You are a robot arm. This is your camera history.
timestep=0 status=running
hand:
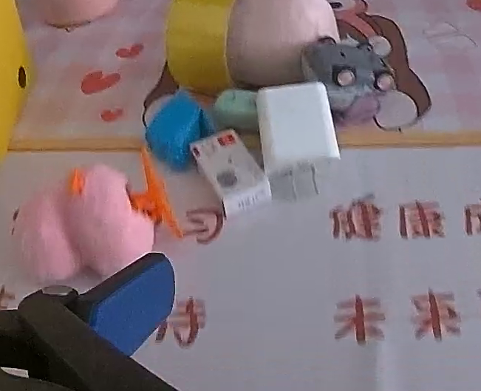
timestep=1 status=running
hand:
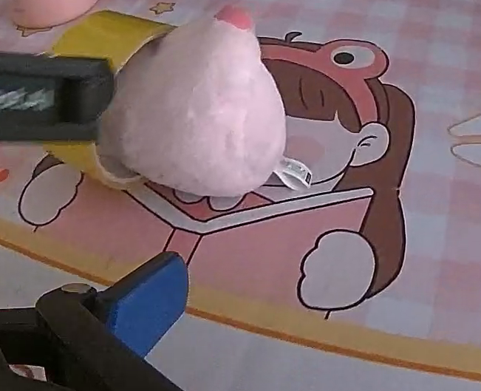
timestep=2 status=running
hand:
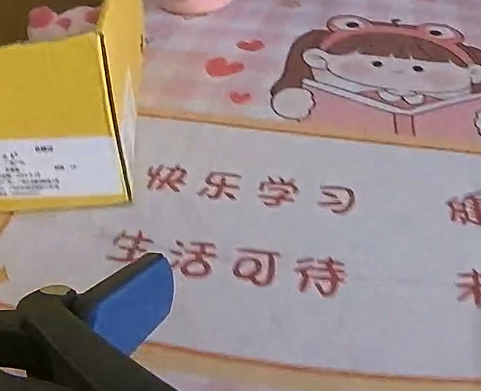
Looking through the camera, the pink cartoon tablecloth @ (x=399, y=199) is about 0.34 m away.
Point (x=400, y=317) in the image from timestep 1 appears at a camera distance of 0.23 m.
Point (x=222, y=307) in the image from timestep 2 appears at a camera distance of 0.29 m.
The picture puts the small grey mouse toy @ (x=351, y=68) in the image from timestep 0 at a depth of 0.33 m.
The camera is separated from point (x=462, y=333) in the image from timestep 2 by 0.27 m.
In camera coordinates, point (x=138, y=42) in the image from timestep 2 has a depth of 0.43 m.
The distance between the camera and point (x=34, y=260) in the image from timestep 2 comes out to 0.31 m.
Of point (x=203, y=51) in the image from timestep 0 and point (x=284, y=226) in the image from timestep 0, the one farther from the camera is point (x=203, y=51) in the image from timestep 0.
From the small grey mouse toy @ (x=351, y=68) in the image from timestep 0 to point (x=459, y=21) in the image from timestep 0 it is 0.19 m.
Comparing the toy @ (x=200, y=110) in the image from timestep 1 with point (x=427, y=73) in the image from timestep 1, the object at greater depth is point (x=427, y=73) in the image from timestep 1.
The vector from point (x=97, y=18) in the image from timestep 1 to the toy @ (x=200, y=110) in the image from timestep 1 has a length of 0.08 m.
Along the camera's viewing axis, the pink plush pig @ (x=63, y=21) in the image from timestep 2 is 0.39 m out.
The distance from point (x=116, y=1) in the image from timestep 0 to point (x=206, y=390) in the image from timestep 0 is 0.42 m.
